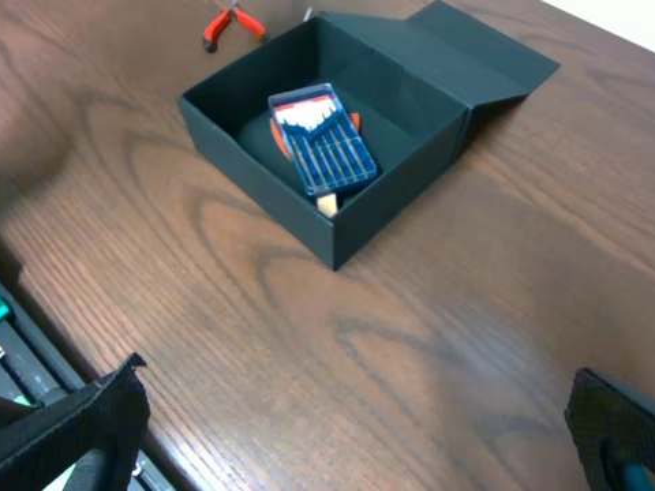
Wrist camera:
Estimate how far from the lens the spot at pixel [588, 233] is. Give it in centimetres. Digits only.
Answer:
42.0
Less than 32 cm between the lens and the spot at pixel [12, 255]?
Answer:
no
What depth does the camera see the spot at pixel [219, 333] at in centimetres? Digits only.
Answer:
37.1
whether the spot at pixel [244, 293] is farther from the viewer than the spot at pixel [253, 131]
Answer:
no
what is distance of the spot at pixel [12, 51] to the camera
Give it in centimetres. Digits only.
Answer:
55.1
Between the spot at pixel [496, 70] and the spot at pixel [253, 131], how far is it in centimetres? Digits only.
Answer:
31.3
